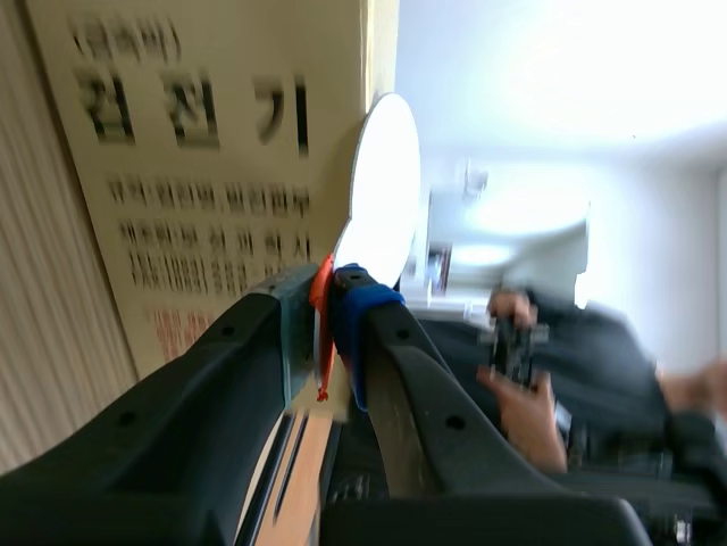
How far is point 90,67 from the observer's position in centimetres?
13.1

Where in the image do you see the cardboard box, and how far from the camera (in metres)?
[194,171], 0.145 metres

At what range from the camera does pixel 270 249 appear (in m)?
0.156

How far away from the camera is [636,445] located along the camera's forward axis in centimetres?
84.3

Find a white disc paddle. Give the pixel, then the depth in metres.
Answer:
[385, 183], 0.159 metres

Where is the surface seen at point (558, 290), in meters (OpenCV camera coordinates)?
(1.126, 0.122, 2.656)

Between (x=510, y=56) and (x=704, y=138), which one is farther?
(x=704, y=138)

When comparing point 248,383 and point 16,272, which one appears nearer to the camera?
point 248,383

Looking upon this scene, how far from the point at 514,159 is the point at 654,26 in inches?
45.36

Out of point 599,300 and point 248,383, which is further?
point 599,300

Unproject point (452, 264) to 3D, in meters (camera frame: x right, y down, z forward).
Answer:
(0.522, -0.036, 2.834)

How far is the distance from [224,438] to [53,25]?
0.131 meters

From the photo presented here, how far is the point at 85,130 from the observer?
0.465ft

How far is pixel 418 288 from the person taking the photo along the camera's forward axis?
2.315 meters

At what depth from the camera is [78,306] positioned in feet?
0.541

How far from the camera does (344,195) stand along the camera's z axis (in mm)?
143

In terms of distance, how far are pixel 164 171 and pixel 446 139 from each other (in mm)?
2487

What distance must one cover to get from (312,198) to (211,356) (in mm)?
79

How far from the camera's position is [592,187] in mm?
2541
